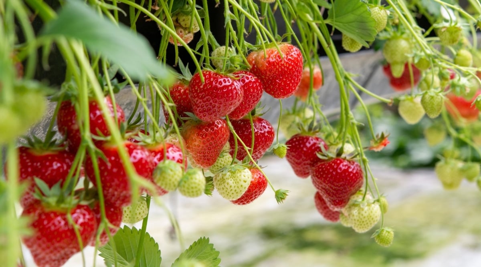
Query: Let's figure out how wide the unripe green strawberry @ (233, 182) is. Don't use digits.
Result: Twenty millimetres.
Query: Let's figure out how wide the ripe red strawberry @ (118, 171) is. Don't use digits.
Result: Thirty-four millimetres.
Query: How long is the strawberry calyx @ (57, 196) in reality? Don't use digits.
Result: Twenty-nine millimetres.
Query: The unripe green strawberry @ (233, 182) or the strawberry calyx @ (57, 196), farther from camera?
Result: The unripe green strawberry.
